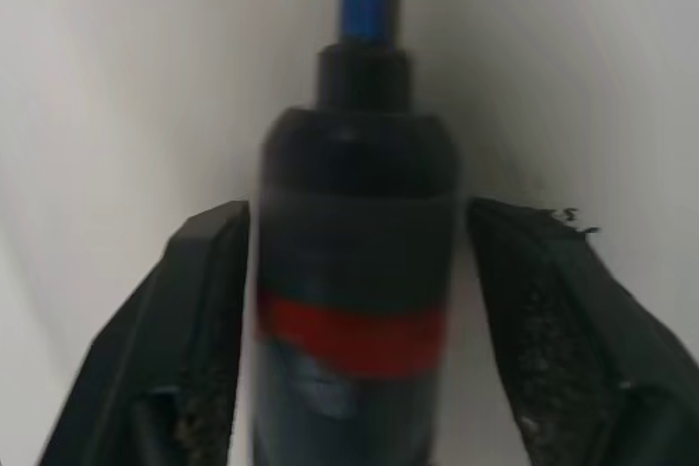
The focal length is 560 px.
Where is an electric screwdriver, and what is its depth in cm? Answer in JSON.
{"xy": [351, 308], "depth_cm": 8.3}
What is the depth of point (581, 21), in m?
0.091
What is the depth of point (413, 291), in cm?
8.3
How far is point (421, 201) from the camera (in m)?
0.083
